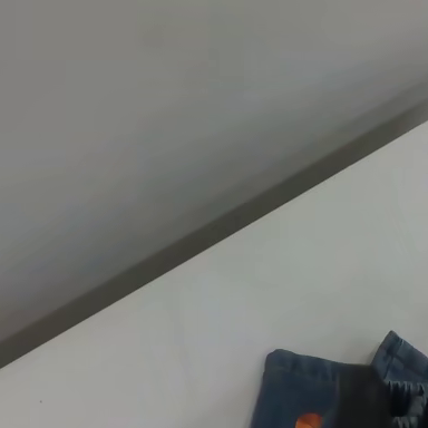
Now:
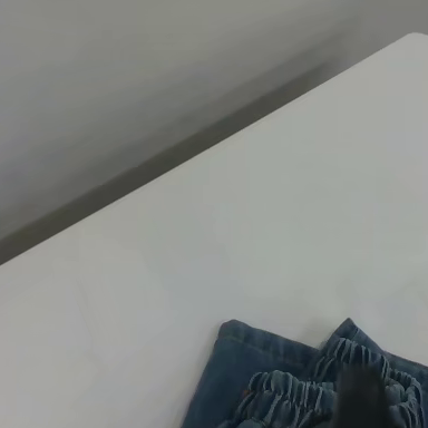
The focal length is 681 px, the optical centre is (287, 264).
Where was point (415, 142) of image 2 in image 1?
out of view
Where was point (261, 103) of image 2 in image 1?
[359, 144]
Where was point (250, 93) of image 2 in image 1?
[349, 135]
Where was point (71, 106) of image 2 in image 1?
[185, 155]
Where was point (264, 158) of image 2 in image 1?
[364, 200]
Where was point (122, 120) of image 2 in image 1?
[229, 166]
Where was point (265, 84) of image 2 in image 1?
[364, 126]
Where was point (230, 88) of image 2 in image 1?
[330, 132]
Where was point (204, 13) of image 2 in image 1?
[309, 64]
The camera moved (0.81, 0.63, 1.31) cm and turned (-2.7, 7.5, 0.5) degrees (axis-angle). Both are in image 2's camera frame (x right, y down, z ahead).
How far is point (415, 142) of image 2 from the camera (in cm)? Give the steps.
In image 1: out of view, so can't triangulate
Depth by eye ≈ 69.6 cm
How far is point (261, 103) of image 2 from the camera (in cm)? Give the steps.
In image 1: (359, 144)
Lens distortion: small
With the camera's turn undone = (359, 144) rotated by (2.7, -7.5, -0.5) degrees = (269, 111)
Parallax in x = 269 - 261 = 8 px, too small to triangulate
Depth by eye ≈ 75.4 cm
